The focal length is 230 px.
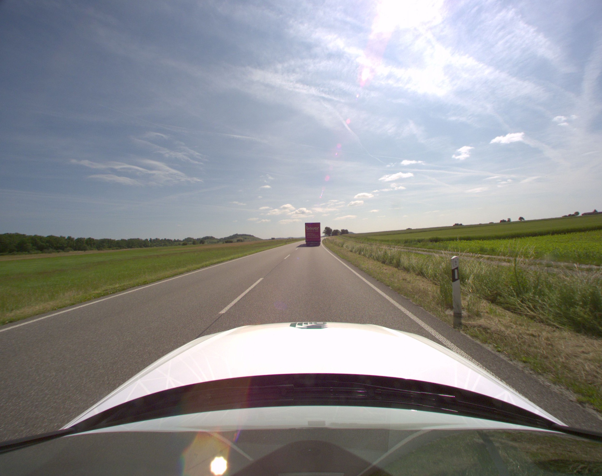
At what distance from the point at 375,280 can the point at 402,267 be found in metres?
3.47

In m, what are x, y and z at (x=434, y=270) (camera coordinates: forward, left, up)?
(7.84, -4.52, -1.17)

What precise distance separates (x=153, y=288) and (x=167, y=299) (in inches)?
75.2

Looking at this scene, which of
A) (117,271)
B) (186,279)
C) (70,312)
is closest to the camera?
(70,312)

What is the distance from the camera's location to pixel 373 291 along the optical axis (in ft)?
21.0

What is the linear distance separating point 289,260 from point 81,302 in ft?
34.2

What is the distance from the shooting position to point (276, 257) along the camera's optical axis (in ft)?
57.1

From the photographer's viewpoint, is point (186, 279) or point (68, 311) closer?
point (68, 311)

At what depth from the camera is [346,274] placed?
358 inches

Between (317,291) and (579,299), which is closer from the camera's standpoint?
(579,299)

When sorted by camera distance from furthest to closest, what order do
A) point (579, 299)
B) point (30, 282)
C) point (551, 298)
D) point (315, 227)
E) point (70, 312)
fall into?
point (315, 227), point (30, 282), point (70, 312), point (551, 298), point (579, 299)

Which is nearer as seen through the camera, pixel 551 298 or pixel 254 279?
pixel 551 298

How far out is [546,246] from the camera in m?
16.6

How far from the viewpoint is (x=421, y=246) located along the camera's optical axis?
76.1 feet

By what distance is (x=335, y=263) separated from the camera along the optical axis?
12.8 m

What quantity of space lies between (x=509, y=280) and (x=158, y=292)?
9.28m

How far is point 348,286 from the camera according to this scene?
7.03 m

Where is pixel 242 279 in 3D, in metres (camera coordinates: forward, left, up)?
(8.33, 2.33, -1.57)

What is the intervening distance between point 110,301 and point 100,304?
180 millimetres

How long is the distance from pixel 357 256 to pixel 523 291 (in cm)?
1183

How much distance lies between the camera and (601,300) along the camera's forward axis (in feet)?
11.9

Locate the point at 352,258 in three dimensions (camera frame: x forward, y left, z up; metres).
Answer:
(15.43, -3.24, -1.47)

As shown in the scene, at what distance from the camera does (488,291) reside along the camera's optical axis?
17.7 ft
